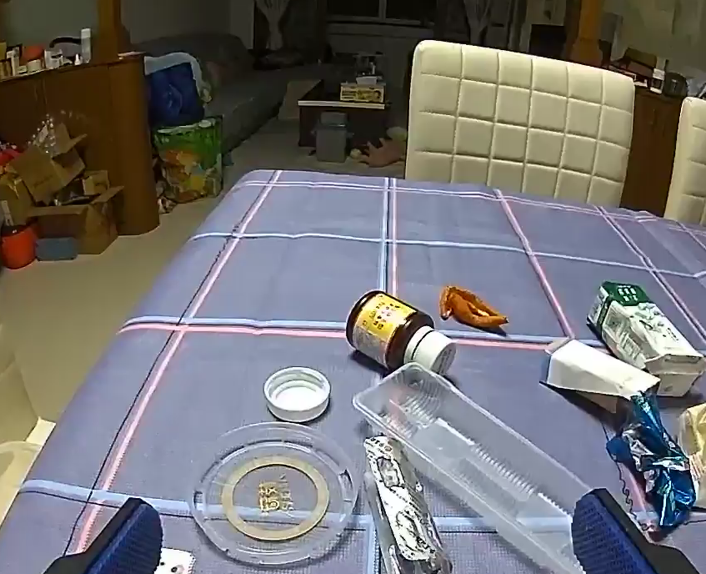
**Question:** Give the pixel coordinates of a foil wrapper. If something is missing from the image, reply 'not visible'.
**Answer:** (404, 512)

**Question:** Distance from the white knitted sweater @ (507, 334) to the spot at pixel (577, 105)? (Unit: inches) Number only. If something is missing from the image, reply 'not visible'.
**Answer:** not visible

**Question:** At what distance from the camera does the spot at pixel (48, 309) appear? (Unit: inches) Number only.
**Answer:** 70.6

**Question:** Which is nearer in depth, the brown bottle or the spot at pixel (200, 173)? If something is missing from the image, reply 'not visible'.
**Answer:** brown bottle

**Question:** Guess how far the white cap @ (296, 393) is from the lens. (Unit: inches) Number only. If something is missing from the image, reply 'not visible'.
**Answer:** 12.5

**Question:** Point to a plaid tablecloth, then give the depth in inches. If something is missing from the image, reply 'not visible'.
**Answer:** (283, 254), 19.7 in

